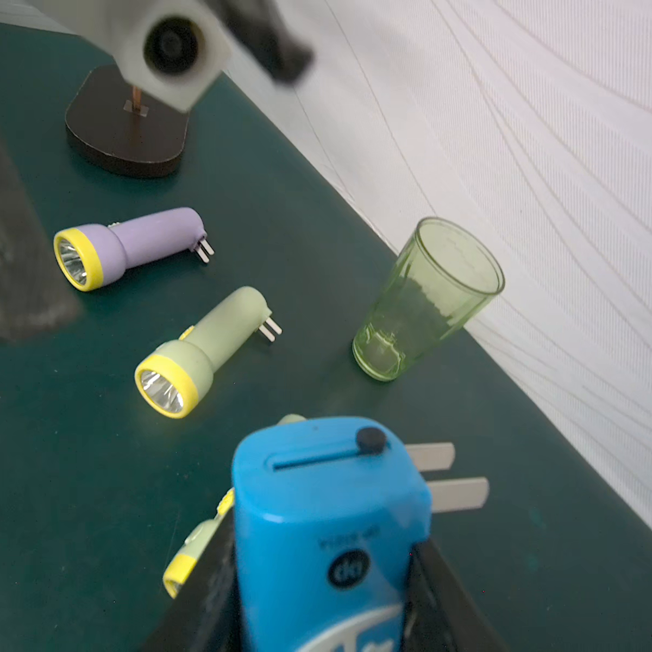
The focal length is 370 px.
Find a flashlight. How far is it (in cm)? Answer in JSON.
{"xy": [174, 374], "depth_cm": 25.4}
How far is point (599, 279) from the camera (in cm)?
39.9
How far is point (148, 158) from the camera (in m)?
0.41
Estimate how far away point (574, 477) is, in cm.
42.9
